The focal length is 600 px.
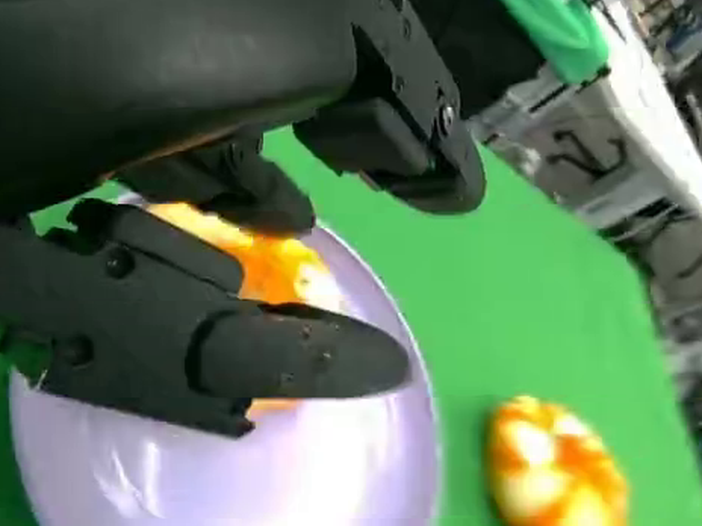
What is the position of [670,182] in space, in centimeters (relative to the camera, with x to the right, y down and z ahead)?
(58.2, -14.8, 106.1)

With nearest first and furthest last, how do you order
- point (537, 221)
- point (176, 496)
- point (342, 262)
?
1. point (176, 496)
2. point (342, 262)
3. point (537, 221)

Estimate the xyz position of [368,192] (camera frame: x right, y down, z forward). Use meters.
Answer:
(0.012, -0.049, 0.416)

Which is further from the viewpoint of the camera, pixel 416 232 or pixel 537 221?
pixel 537 221

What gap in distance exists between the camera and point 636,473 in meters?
0.483

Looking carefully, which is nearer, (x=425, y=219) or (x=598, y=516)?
(x=598, y=516)

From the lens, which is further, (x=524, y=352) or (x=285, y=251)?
(x=524, y=352)

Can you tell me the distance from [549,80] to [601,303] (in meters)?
0.429

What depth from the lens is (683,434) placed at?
0.594m

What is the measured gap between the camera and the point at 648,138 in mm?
998

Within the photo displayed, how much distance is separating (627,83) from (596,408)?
0.802 m

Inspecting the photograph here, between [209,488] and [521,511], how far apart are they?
0.594ft

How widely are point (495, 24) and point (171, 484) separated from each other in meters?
0.785

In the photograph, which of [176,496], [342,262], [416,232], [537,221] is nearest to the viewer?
[176,496]

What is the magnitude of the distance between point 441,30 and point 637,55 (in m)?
0.759

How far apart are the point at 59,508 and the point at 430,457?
169 millimetres

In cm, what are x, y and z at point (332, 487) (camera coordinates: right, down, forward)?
(-0.8, 10.0, 26.7)

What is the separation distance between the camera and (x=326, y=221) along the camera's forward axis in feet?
1.201

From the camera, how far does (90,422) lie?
0.207 metres

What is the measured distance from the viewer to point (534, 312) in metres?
0.499

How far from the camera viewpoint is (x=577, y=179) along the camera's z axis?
3089mm

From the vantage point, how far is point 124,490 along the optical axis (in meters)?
0.206

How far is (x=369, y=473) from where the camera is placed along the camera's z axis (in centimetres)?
28.2
